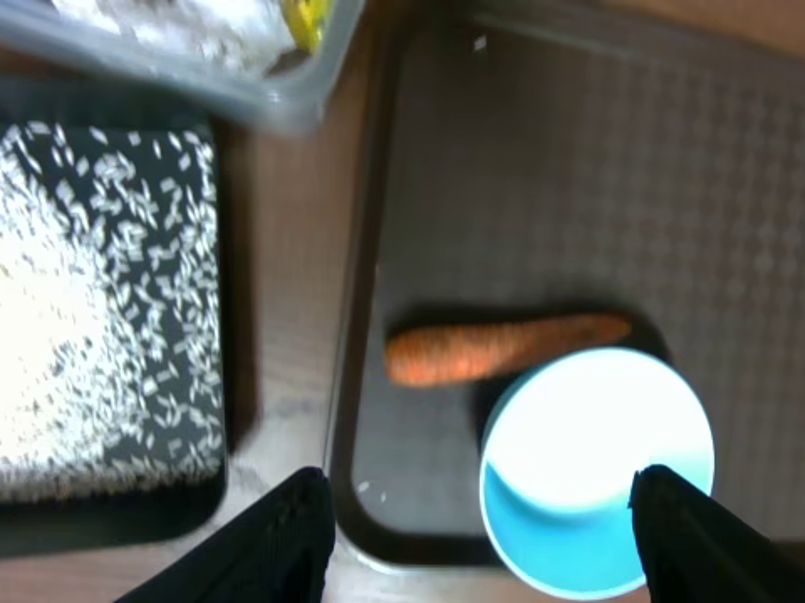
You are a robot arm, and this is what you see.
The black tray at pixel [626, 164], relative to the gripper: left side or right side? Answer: The black tray at pixel [626, 164]? right.
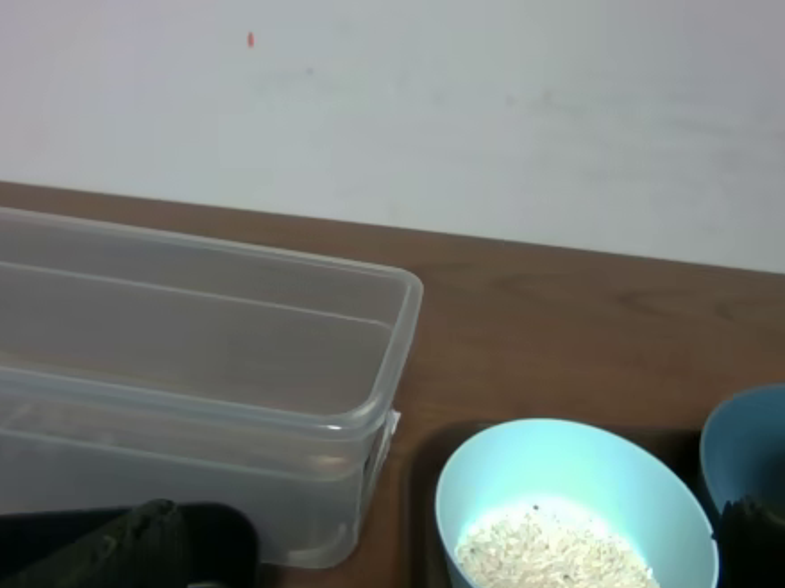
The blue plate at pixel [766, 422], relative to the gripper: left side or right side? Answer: The blue plate? right.
